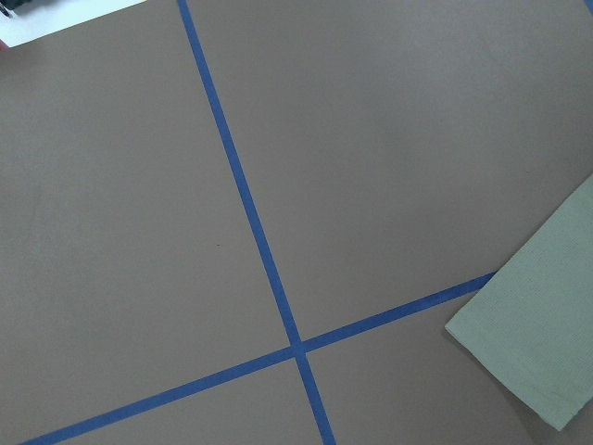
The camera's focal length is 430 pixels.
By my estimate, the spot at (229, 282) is 15.5 in from the camera.
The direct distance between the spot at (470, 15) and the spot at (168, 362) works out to 17.7 in.
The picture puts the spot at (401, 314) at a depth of 14.9 in.
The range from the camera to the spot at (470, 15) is 17.3 in.
